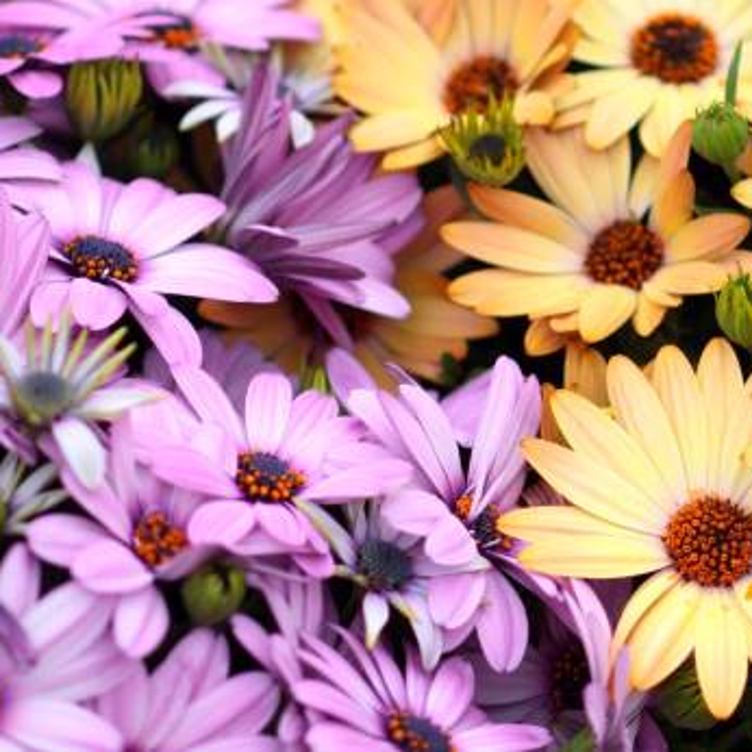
Please report the distance between the lens and the purple daisy flower @ (159, 9). (in centimeters)
52.4 cm
At what distance from the camera does the yellow daisy flower @ (594, 242) appear in centimeters?
48.0 cm
Give me the depth of the flower center disc @ (711, 542). (in centimeters)
42.8 cm
Report the depth value at the surface at (335, 590). (in centimeters)
43.4 cm
Estimate how far the flower center disc @ (711, 542) lies from the yellow daisy flower @ (594, 242) in the physical scene. (in centimeters)
7.3 cm
What's the camera depth reading for the surface at (546, 301) in centimeters?
46.6 cm
depth of the surface at (14, 498)
(in centimeters)
40.8 cm
